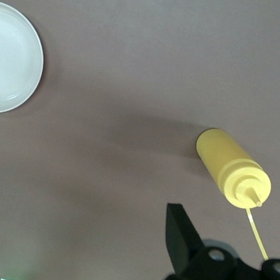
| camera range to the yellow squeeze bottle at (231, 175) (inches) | 16 |
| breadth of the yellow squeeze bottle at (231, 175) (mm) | 63 |
